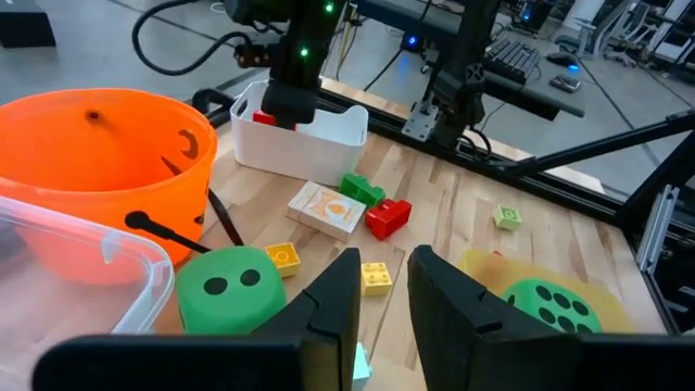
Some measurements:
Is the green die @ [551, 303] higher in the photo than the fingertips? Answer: no
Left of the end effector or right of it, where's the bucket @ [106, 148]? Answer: left
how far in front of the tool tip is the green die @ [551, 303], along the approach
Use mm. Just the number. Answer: 192
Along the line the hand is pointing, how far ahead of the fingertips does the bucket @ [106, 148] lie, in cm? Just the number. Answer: 27.8
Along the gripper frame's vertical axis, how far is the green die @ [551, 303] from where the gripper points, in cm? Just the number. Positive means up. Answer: -15.8
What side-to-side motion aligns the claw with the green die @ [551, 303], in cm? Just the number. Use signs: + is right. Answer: 18.6
